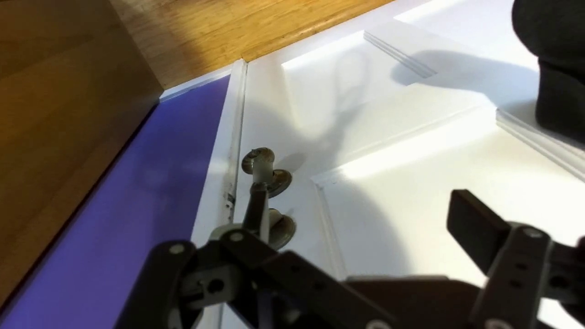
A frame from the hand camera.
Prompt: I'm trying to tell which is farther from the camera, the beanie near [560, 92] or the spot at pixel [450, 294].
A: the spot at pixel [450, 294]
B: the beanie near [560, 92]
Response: B

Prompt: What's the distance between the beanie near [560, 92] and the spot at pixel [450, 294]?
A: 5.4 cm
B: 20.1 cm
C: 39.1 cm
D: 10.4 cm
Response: C

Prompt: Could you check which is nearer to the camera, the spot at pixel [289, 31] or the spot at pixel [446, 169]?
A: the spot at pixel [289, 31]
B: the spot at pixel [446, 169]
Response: B

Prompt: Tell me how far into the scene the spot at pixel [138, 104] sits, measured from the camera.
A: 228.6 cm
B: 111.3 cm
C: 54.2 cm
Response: B

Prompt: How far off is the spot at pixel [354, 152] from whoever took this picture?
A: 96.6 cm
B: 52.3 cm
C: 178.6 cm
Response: B

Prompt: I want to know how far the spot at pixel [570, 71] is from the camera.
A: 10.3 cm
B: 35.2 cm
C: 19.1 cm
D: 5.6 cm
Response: B

